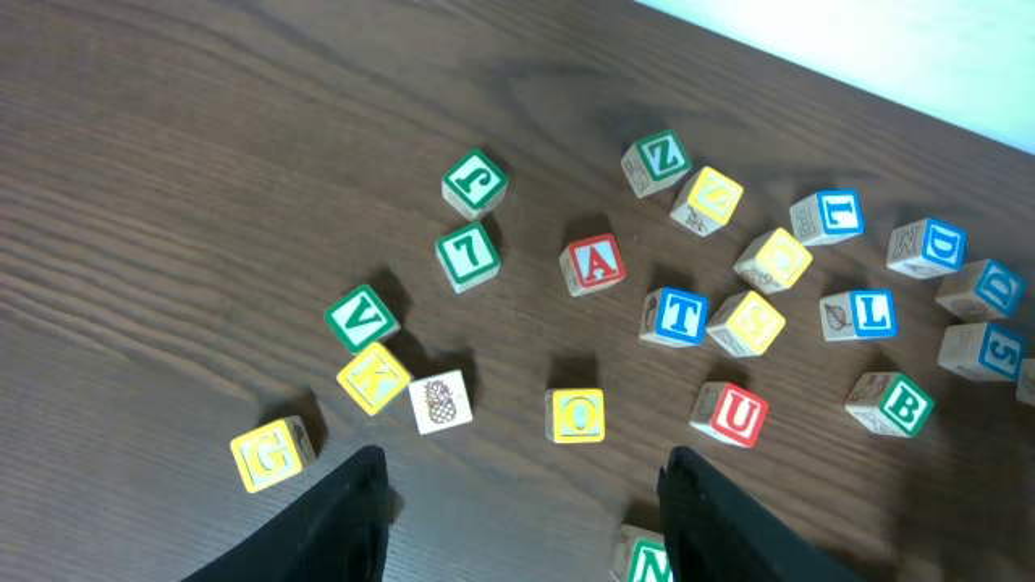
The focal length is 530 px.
Input: Can I get the width of the pineapple-picture cube at [437, 393], in centimetres? Answer in a sentence.
Output: To fit around the pineapple-picture cube at [437, 393], the fingers should spread 2.9 cm.
Input: What does the yellow-faced cube at [773, 261] measure across, in centimetres? Answer in a sentence.
Output: The breadth of the yellow-faced cube at [773, 261] is about 3.9 cm.
Input: what is distance of the pineapple-picture cube at [437, 393] to the camera
(Unit: centimetres) Answer in a sentence.
Output: The depth of the pineapple-picture cube at [437, 393] is 29.4 cm.
